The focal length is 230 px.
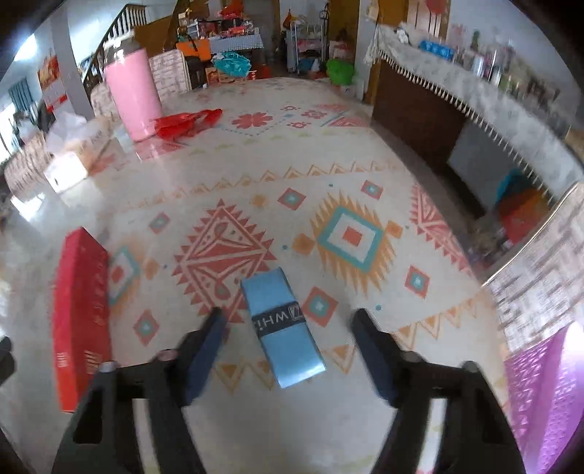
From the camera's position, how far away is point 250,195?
0.179 meters

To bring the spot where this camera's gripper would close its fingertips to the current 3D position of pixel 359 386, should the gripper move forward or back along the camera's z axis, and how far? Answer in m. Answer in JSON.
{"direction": "back", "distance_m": 0.026}

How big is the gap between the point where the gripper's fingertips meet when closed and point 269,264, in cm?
3.5

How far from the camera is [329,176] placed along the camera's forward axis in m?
0.190

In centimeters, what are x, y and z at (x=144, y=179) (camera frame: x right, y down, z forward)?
(-16.1, -8.0, 20.3)

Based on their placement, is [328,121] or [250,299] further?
[328,121]

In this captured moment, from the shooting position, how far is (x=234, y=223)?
6.45 inches

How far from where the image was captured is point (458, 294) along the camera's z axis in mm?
128

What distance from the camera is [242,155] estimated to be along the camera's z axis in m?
0.213

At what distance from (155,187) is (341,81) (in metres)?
2.873

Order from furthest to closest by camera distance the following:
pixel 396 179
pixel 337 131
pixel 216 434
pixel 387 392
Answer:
pixel 337 131
pixel 396 179
pixel 216 434
pixel 387 392

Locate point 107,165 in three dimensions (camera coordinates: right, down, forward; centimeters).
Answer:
(-27.3, -13.1, 23.7)

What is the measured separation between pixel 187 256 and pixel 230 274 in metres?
0.038

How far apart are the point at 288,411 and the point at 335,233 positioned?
0.120 meters

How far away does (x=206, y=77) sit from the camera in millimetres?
1692

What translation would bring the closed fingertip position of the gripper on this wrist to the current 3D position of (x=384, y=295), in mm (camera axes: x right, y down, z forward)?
(60, -9, 2)

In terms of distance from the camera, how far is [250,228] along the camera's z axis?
0.161m

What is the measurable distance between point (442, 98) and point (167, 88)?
46.69 inches

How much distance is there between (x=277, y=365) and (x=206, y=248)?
0.096m

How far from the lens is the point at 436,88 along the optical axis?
2.141 ft

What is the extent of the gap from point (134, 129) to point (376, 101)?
151.8cm

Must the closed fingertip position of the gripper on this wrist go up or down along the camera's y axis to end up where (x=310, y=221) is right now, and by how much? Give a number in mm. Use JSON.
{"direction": "up", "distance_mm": 58}

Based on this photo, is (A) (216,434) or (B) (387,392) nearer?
(B) (387,392)

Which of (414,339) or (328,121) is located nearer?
(414,339)

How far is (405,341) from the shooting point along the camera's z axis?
114 millimetres

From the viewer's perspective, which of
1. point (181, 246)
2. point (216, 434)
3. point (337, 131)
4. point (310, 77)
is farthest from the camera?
point (310, 77)

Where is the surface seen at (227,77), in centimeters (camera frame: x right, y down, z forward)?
(-62.2, -177.0, 170.6)
